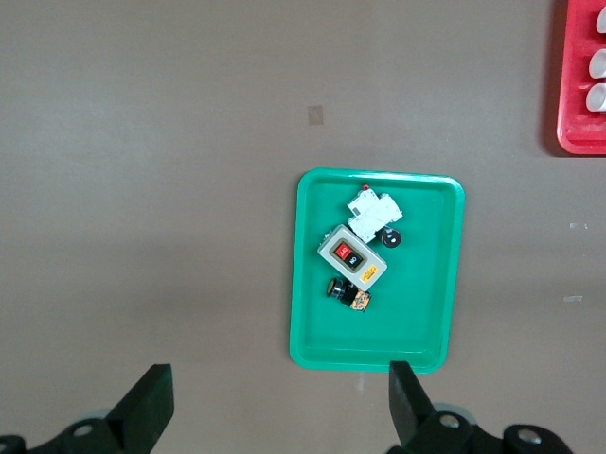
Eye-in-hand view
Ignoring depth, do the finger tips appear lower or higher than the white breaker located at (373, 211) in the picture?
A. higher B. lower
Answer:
B
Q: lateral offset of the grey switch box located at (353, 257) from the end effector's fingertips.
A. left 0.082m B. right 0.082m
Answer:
B
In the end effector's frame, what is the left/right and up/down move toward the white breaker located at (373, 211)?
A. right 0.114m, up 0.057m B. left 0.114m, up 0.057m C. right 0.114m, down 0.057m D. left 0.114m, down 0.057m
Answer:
A
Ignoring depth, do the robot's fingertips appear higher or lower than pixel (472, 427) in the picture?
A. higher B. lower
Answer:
A
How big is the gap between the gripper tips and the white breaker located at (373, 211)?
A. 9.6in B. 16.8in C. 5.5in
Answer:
B
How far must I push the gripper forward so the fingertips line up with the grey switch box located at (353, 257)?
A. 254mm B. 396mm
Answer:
B
